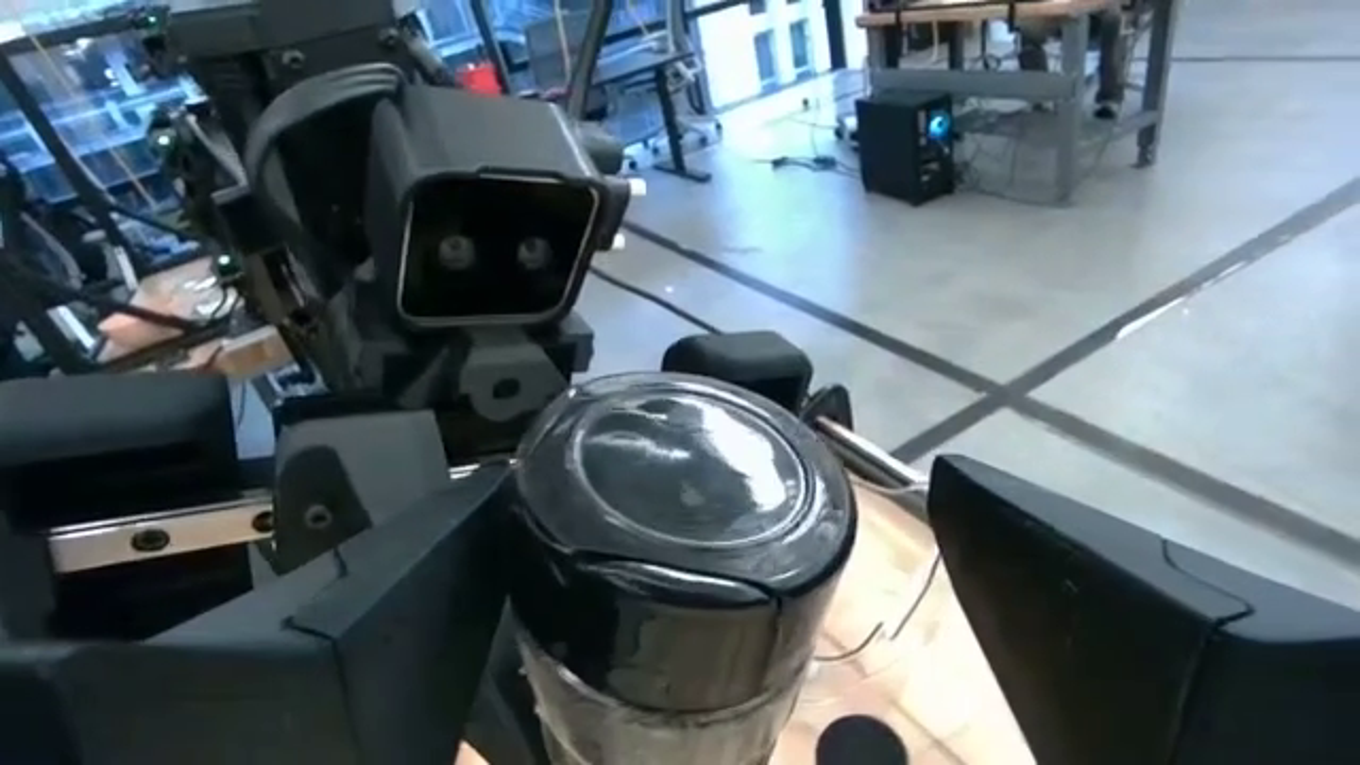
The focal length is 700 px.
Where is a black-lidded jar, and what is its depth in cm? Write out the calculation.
Location: (687, 498)
Edges: (508, 569), (842, 569)
Span in pixels = 842 - 508 = 334 px
Physical span ≈ 4.0 cm
Depth = focal length × physical span / span in pixels = 700 × 4.0 / 334 = 8.4 cm
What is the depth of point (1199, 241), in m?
2.545
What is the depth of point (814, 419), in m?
0.718
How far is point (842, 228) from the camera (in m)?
3.421
